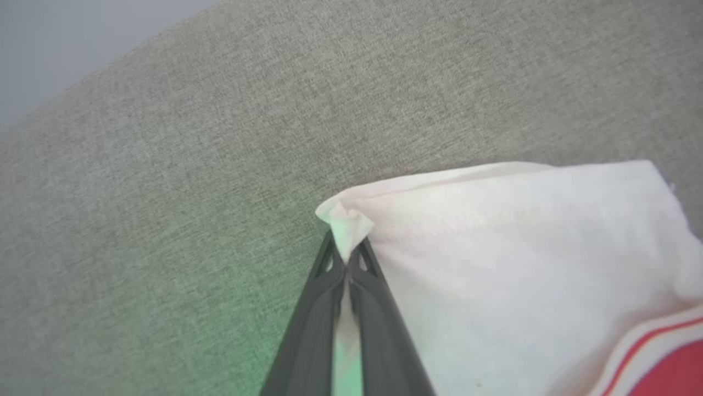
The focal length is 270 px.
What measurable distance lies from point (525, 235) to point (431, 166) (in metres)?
0.048

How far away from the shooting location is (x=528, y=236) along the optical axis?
110 mm

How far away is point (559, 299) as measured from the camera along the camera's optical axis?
103 mm

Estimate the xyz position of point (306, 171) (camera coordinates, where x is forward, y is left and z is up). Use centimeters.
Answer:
(11.9, 1.9, 0.8)

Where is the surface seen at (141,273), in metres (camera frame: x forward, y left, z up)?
(0.113, 0.089, -0.035)

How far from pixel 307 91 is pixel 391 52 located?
0.041 m

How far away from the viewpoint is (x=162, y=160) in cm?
12.2

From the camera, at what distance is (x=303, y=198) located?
117 mm

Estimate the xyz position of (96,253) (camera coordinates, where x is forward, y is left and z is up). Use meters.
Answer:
(0.115, 0.112, -0.027)

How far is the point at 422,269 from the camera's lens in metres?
0.107

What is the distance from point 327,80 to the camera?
0.122 metres

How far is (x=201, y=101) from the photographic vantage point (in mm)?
124

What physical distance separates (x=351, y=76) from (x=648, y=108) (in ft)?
0.437

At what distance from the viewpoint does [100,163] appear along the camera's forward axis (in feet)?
0.404

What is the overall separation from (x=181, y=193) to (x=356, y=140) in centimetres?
8.1

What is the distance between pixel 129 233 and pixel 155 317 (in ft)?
0.125

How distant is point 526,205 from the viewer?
0.109 m

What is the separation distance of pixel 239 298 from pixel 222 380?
0.034 meters
